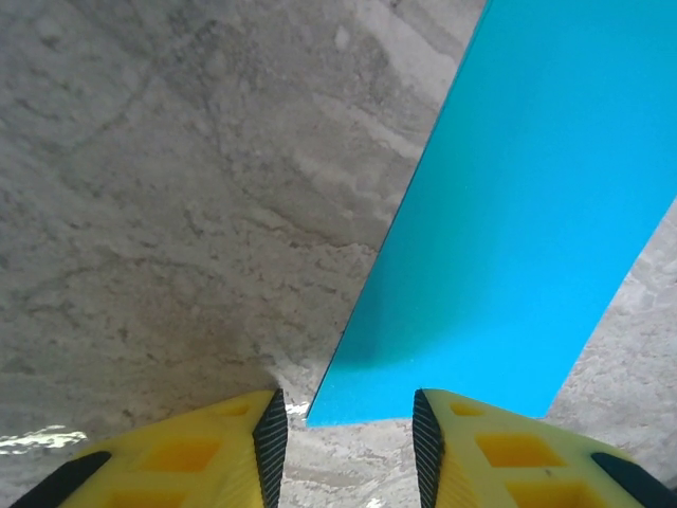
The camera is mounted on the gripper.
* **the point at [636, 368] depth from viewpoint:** 185 mm
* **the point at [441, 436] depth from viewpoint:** 68 mm
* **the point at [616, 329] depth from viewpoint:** 155 mm
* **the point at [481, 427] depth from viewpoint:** 71 mm
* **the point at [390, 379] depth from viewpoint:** 106 mm
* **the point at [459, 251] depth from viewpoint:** 95 mm
